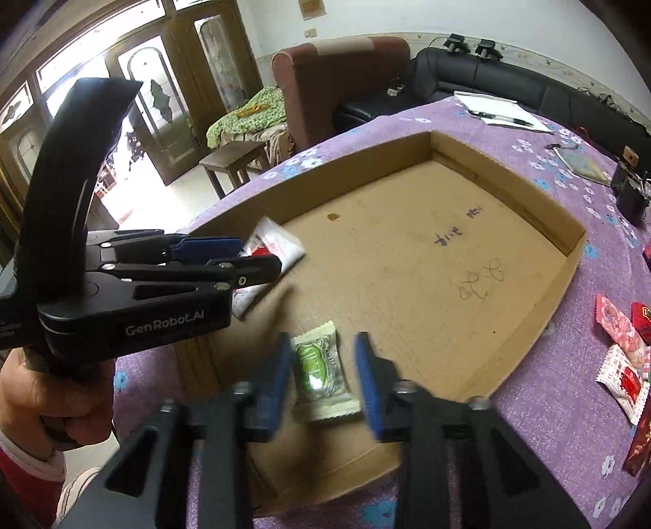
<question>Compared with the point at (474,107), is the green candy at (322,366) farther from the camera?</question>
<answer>no</answer>
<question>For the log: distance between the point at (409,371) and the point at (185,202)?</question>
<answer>235.3 centimetres</answer>
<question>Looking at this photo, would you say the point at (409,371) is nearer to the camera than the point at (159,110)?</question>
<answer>yes</answer>
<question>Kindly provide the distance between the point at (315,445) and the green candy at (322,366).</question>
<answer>4.8 centimetres</answer>
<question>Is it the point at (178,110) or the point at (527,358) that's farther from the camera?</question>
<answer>the point at (178,110)</answer>
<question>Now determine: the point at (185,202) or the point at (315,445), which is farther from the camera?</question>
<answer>the point at (185,202)</answer>
